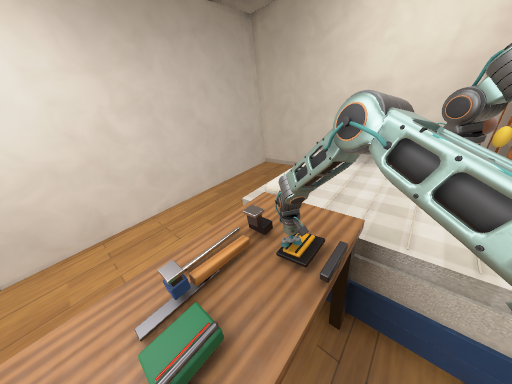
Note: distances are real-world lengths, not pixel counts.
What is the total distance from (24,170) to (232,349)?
8.409 ft

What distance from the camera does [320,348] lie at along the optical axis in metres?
1.08

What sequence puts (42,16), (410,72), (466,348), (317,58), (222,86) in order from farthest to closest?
(222,86) → (317,58) → (410,72) → (42,16) → (466,348)

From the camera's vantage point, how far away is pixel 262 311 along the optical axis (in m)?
0.54

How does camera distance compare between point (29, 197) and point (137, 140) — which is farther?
point (137, 140)

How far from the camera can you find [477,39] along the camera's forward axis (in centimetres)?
184.5

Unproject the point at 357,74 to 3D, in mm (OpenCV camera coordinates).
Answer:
(1434, -1661, 2588)

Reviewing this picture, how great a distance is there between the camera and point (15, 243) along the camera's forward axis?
179.5cm

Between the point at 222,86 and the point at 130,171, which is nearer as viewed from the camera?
the point at 130,171

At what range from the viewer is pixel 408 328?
91.8cm

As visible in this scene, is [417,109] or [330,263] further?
[417,109]

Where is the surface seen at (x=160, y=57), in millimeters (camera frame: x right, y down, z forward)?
(-1230, -1733, 2359)

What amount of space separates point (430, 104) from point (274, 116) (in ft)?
7.76

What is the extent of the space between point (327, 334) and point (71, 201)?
9.046ft

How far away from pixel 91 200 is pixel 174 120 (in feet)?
4.77

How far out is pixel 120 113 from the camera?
218.0cm

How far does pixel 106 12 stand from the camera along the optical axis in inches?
75.39

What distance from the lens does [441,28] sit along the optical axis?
6.430 feet

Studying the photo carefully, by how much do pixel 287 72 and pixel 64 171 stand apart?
3.44 m

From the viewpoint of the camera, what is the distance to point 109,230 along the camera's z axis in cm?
235.4

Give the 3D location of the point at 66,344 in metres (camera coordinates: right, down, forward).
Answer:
(-0.540, 0.434, 0.522)

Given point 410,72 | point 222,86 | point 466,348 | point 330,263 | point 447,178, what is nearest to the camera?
point 447,178

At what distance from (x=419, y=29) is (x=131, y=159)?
3.74 m
